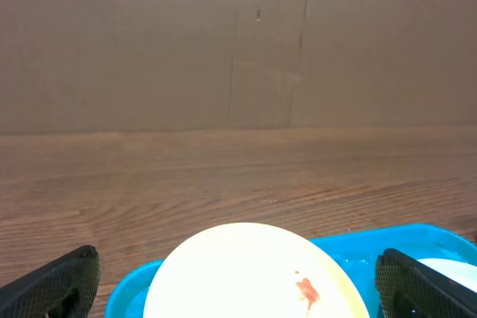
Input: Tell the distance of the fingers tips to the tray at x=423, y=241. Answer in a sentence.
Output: The distance from the fingertips to the tray at x=423, y=241 is 0.361 m.
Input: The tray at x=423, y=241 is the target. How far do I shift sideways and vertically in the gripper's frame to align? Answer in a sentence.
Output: To line the gripper up with the tray at x=423, y=241 in its own frame, it should move 0.235 m right and 0.179 m down.
